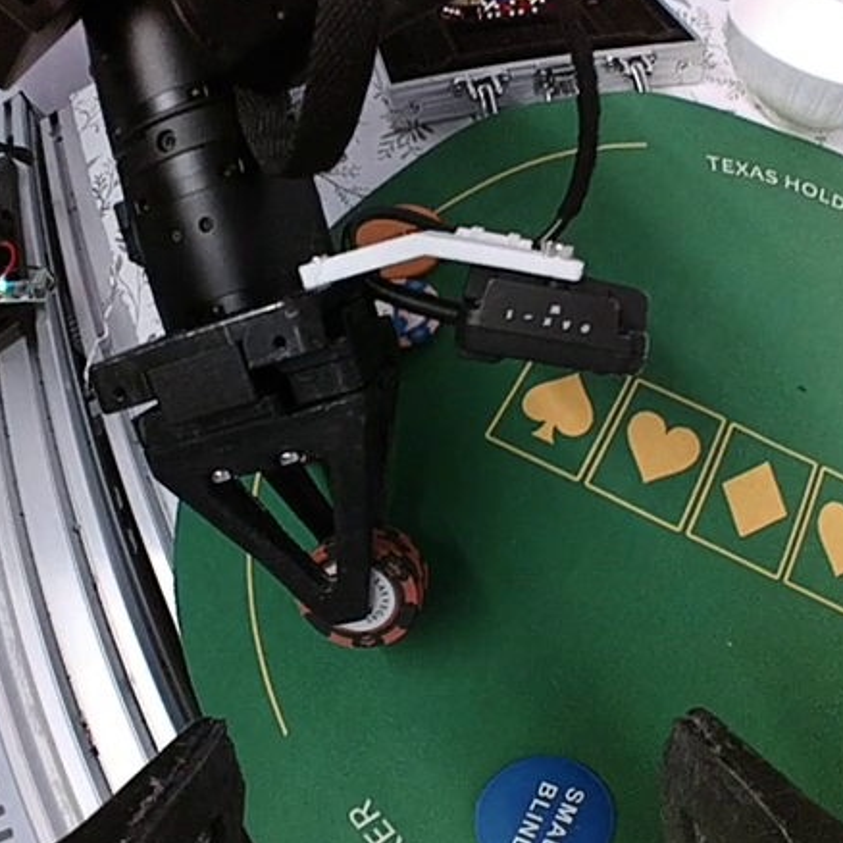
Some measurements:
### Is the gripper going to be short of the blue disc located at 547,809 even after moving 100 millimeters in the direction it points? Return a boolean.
false

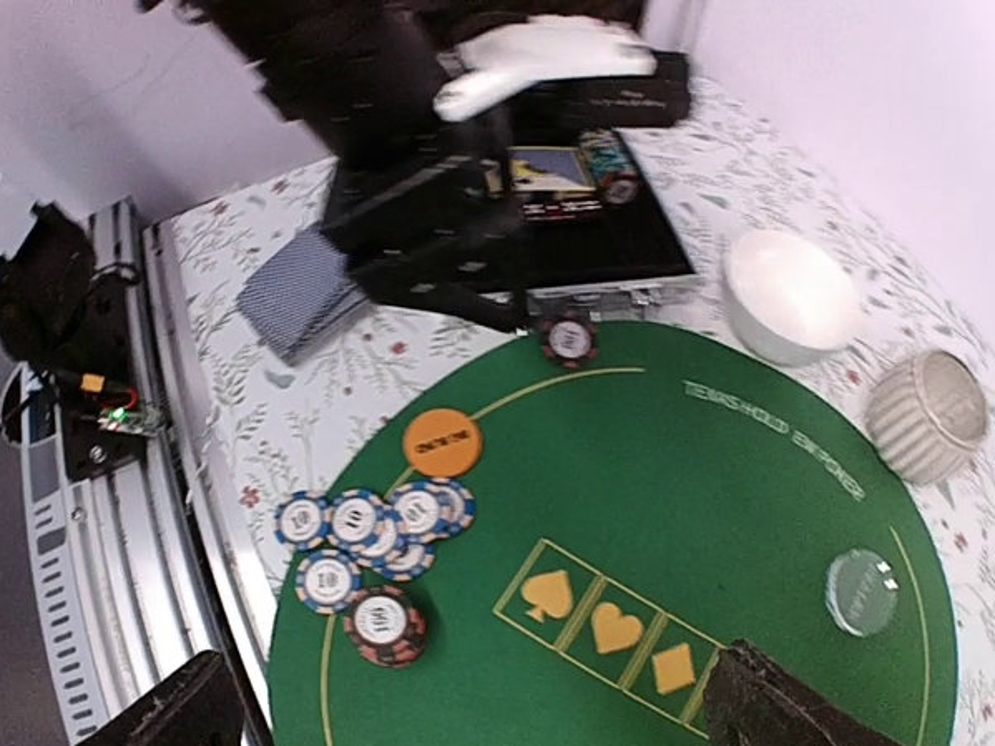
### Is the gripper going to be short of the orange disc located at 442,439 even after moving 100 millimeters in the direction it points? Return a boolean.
true

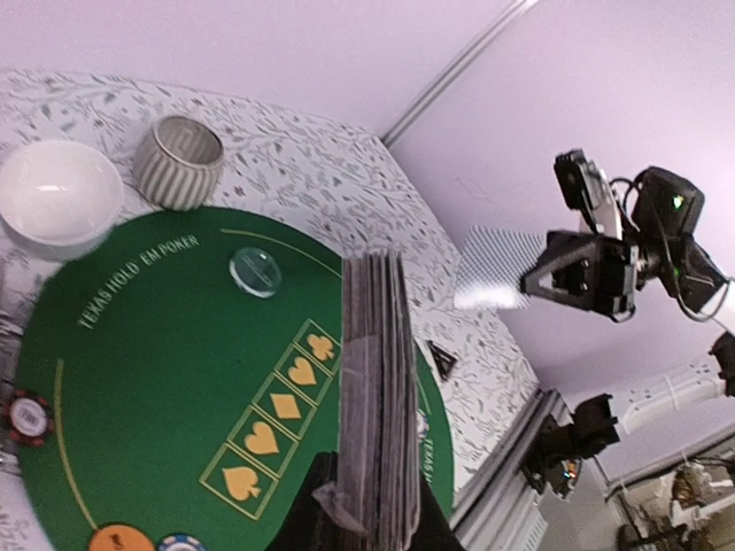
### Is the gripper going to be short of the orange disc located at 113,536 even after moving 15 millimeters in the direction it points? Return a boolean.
true

